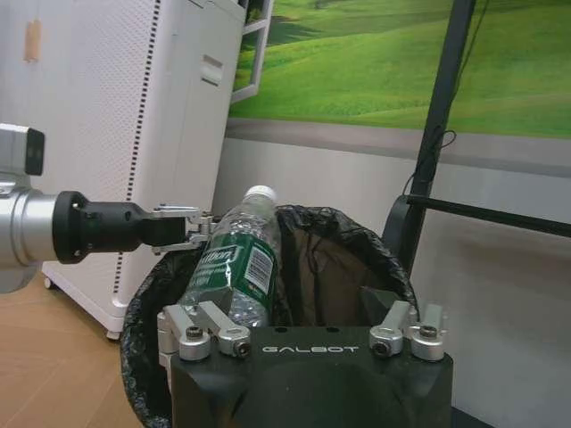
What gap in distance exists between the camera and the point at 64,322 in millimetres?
1078

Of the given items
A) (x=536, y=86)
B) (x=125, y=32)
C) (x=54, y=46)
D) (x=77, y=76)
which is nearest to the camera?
(x=536, y=86)

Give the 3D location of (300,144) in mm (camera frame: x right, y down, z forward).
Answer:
(69, -256, 1232)

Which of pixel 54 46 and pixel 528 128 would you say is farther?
pixel 54 46

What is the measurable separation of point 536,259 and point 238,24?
3.377 feet

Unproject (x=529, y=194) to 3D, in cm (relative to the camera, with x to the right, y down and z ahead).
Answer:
(58.9, -5.2, 81.8)

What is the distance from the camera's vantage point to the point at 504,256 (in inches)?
33.25

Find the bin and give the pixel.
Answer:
(339,268)

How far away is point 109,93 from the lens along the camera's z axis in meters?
1.018

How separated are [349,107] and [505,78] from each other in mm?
426

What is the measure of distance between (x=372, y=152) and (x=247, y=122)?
555 mm

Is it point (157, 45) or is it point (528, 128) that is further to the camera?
point (157, 45)

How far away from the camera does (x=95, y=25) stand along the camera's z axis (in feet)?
3.537

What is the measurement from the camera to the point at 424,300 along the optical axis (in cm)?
94.6

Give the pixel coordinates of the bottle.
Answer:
(234, 268)

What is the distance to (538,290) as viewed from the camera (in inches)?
31.55

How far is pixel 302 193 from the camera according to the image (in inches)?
48.01

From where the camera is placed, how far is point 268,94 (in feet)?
4.349

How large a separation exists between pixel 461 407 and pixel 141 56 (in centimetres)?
123.6
